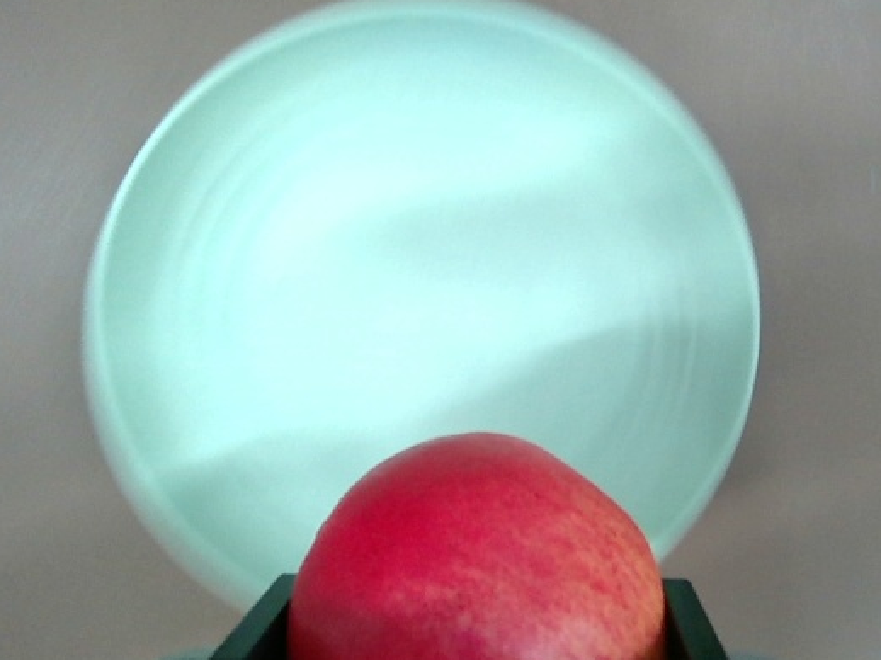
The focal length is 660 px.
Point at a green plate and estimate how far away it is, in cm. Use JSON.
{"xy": [419, 254], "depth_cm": 24.1}
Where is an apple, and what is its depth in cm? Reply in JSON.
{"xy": [478, 604], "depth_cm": 11.4}
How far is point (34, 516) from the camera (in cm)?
24.5
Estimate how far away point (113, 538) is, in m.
0.251
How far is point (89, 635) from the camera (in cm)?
25.9
